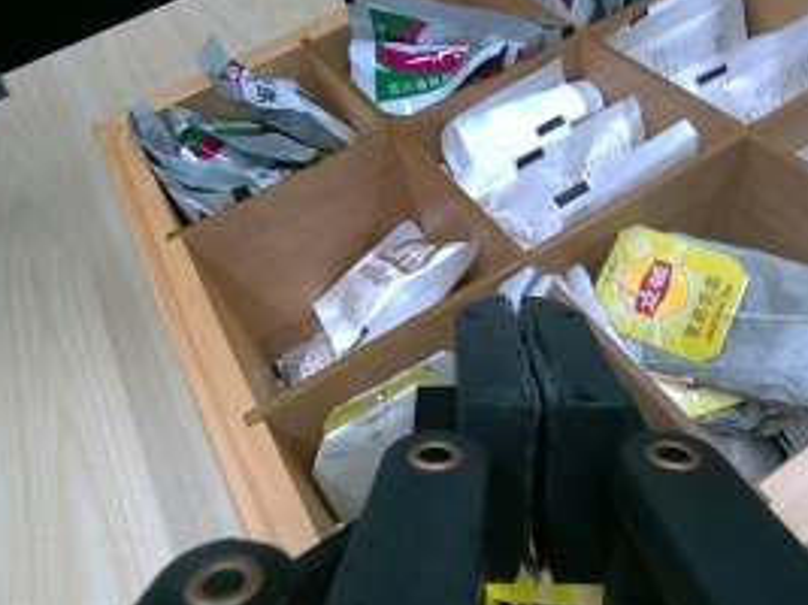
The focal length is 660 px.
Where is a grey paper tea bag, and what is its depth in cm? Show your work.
Position in the image: (761, 340)
Opposite edges: (727, 387), (746, 249)
Apparent size = √((746 - 727)² + (387 - 249)²) = 139 px
True size ≈ 3.4 cm
Depth = focal length × true size / apparent size = 660 × 3.4 / 139 = 16.1 cm
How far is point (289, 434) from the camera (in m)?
0.144
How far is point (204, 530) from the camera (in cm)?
20.7
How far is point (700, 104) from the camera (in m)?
0.176
